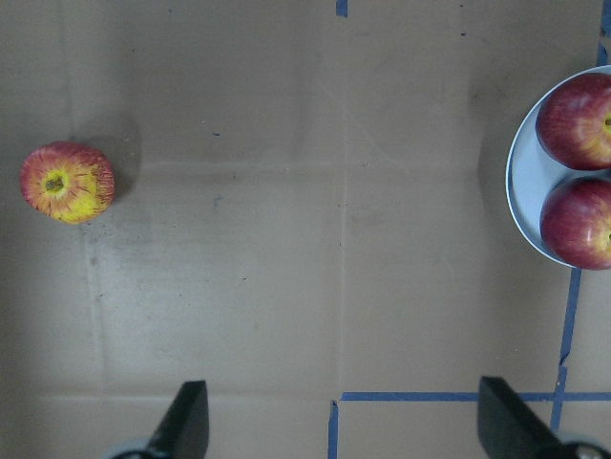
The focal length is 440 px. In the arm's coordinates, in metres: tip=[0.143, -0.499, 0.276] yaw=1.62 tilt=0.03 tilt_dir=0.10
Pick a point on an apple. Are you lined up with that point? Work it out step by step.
Apple: at (67, 179)
Where the gripper would land: (321, 251)
Error right in the picture ≈ -0.209 m
Error up in the picture ≈ 0.078 m
Picture right, in the arm's axes = (cos(yaw), sin(yaw)) = (cos(1.62), sin(1.62)) = (-0.049, 0.999)
Picture up, in the arm's axes = (-sin(yaw), cos(yaw)) = (-0.999, -0.049)
Move = error right * picture right + error up * picture up = -0.209 * (-0.049, 0.999) + 0.078 * (-0.999, -0.049) = (-0.068, -0.213) m
Goal = tip + move = (0.143, -0.499) + (-0.068, -0.213) = (0.075, -0.712) m
Length of the move = sqrt((-0.068)^2 + (-0.213)^2) = 0.224 m
Lined up (within 0.02 m)? 0.224 >= 0.02, so no
